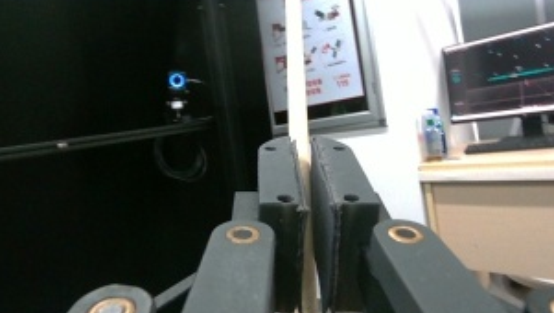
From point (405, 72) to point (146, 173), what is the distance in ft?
3.62

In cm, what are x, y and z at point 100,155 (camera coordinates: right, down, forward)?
(-66.3, -0.4, 148.2)

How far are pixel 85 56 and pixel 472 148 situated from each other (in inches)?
61.67

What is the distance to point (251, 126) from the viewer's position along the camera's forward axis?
1.76 meters

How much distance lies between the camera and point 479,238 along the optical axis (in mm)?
1485

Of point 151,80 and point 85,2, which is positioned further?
point 151,80

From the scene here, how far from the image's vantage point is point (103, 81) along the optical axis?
1.49 metres

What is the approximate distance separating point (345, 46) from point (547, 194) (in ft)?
2.93

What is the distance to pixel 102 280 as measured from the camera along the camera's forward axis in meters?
1.49

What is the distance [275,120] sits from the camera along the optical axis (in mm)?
1959

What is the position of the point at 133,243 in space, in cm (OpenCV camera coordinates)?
(-57.2, 34.8, 158.5)

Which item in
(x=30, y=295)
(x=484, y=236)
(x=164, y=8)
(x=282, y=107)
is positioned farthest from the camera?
(x=282, y=107)

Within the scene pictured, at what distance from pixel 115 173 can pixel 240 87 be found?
0.63m

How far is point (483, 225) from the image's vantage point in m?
1.47

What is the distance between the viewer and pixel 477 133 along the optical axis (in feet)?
6.71

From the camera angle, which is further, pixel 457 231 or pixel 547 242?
pixel 457 231

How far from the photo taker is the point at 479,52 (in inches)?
66.88

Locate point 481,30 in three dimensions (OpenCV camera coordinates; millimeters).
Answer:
(983, -608, 1924)

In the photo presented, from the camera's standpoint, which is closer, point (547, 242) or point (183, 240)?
point (547, 242)

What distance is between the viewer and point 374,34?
5.165 ft

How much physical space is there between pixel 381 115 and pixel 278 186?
1.59 metres

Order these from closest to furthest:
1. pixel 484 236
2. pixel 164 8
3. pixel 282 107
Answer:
pixel 484 236, pixel 164 8, pixel 282 107

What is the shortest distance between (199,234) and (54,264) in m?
0.61
